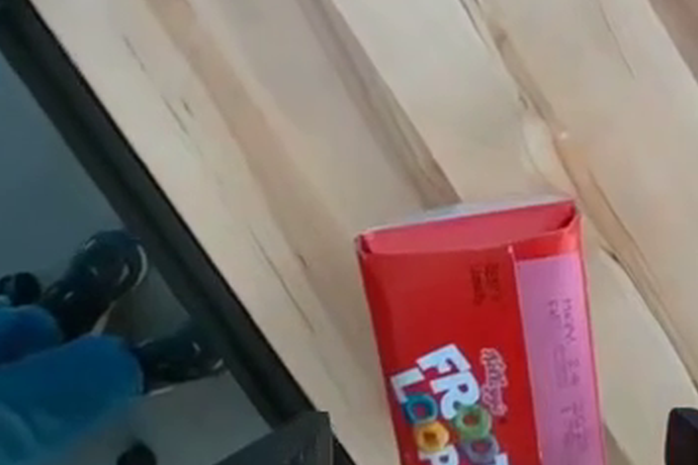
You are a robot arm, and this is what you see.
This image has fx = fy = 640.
Input: Is the gap between the fingertips and the red cereal box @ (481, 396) smaller than 27 millimetres? Answer in JSON.
Output: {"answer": true}
Input: Along the line the hand is pointing, how far ahead of the fingertips does the black frame rail lie? (in mm) Answer in JSON.
Output: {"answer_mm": 157}
Input: How far left or right should I steer the arm to line up with the black frame rail? (in mm) Answer in JSON. Count right as positive.
Output: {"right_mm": -126}
Input: If I want the jaws centered on the black frame rail vertically in the wrist view, how far up or down do I go? (in mm) Answer in JSON. Positive means up.
Output: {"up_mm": 3}
